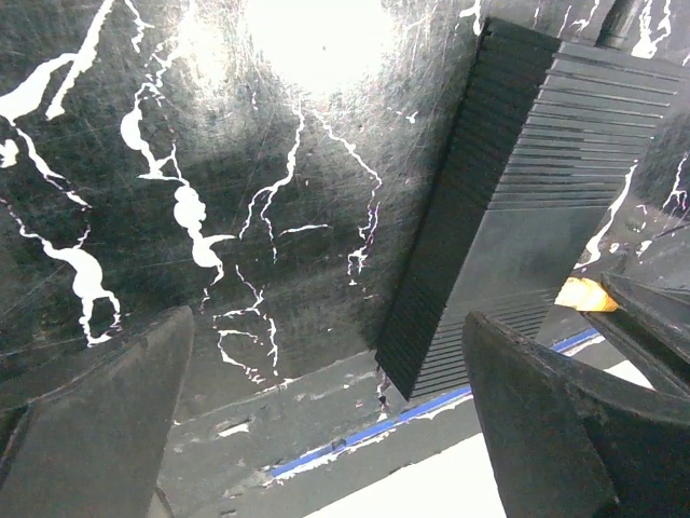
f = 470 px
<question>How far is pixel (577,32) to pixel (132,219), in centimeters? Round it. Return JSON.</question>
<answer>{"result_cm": 15}</answer>
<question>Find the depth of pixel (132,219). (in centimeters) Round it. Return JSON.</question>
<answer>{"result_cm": 12}</answer>
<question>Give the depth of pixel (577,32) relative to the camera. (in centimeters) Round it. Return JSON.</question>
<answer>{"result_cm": 16}</answer>
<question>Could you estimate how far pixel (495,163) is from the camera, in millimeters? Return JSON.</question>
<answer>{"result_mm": 142}</answer>
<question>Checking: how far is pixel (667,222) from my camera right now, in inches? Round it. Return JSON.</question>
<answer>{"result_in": 10}</answer>
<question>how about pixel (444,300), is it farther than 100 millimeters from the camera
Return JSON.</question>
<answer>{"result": true}</answer>
